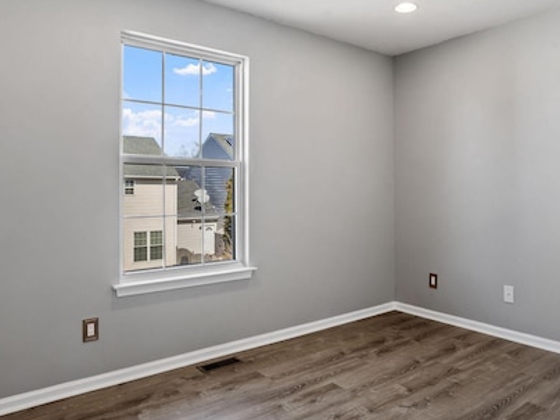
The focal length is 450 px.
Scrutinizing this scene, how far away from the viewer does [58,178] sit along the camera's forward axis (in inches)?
106

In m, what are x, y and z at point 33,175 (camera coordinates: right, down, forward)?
(-1.30, -0.19, 2.62)

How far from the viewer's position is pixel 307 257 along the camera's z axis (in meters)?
3.71

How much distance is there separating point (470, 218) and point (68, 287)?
9.51 ft

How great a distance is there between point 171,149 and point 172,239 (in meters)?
0.60

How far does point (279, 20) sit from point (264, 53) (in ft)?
0.95

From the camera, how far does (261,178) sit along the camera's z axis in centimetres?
344

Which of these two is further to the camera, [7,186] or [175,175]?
[175,175]

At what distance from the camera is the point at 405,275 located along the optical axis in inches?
165

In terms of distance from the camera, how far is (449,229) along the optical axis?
3.75 m

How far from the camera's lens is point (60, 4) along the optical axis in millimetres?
2673

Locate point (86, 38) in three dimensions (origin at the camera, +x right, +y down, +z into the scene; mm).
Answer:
(-1094, -988, 2750)

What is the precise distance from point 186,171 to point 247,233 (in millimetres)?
623

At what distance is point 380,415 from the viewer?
2.31 metres

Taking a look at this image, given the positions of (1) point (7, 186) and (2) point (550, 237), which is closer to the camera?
(1) point (7, 186)

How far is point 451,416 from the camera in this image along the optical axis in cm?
225

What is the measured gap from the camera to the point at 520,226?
10.6ft

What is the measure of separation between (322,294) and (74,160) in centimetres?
210

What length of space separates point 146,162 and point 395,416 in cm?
212

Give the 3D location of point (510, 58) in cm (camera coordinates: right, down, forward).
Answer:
(176, -115, 324)
